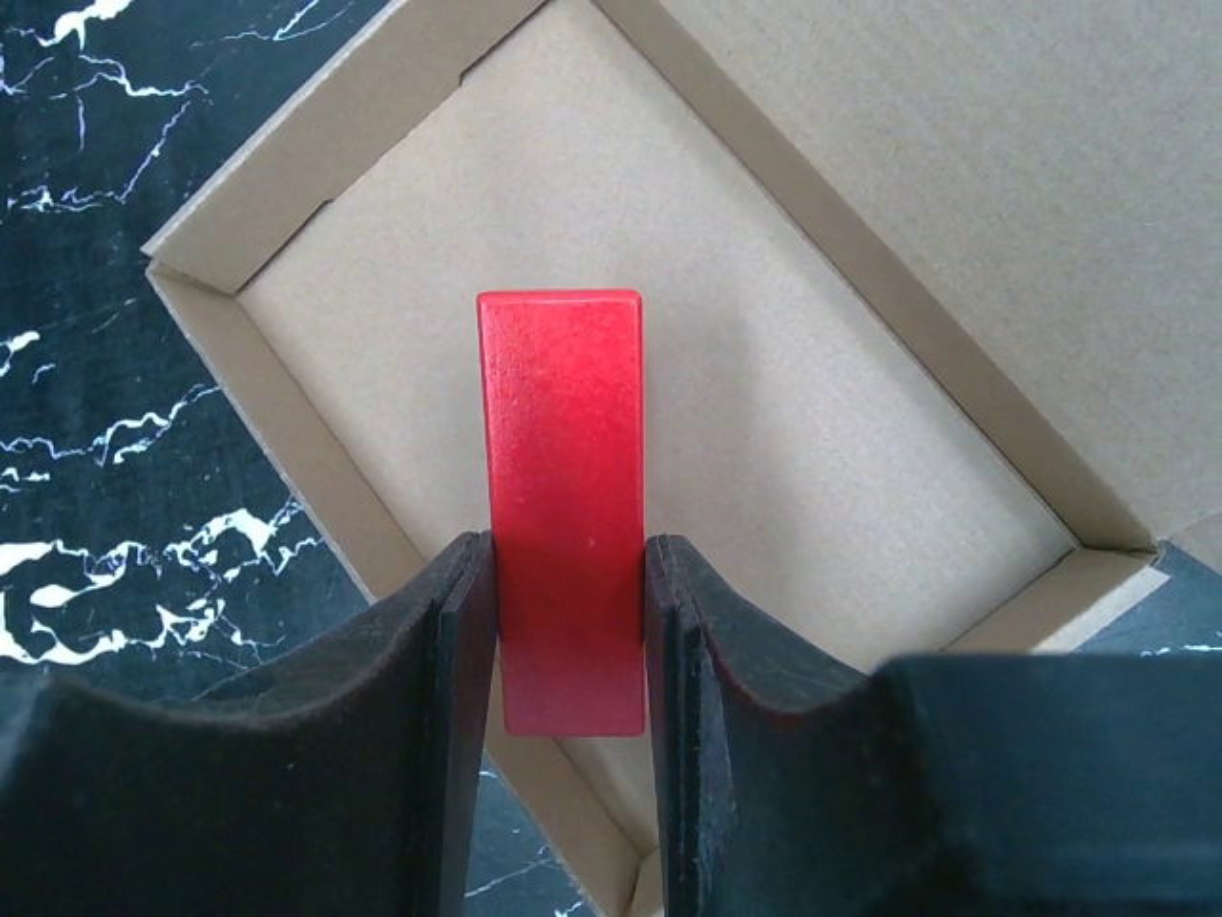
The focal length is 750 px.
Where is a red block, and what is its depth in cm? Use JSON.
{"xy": [558, 348], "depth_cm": 12.7}
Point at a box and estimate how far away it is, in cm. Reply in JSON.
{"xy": [888, 472], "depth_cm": 17.9}
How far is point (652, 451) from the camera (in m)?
0.191
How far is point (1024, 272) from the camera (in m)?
0.138
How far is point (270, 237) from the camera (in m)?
0.205
